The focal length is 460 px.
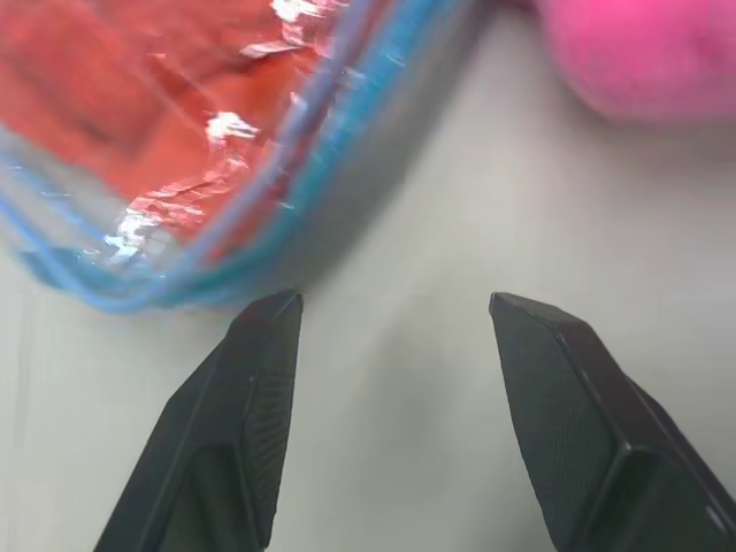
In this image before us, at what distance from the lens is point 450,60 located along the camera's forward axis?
13.5 cm

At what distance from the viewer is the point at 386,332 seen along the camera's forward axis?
0.441ft

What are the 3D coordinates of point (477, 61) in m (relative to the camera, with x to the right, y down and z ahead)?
(0.032, -0.064, 0.132)

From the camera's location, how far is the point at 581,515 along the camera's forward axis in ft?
0.210

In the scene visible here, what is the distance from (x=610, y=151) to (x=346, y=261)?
79mm

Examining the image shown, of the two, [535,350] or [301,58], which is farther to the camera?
[301,58]

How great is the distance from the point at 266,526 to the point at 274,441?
1.3 cm

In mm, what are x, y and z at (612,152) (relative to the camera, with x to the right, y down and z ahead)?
(62, -32, 114)

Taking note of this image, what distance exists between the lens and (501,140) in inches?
5.10

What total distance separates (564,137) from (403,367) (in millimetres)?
76

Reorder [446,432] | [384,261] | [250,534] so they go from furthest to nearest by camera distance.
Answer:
[384,261] > [446,432] > [250,534]

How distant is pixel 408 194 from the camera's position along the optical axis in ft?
0.456

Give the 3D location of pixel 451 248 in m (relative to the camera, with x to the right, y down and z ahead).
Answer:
(0.024, -0.008, 0.132)

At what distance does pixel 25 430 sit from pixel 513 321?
0.830 feet

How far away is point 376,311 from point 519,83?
77 millimetres

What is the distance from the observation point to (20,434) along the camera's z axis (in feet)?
0.749

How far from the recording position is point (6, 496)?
229 mm

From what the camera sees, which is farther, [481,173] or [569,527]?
[481,173]

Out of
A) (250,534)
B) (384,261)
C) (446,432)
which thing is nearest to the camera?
(250,534)

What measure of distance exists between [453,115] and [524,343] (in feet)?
0.258

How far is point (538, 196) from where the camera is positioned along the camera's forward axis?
0.124 metres

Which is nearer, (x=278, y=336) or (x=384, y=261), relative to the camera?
(x=278, y=336)

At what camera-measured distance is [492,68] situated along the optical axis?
130 mm
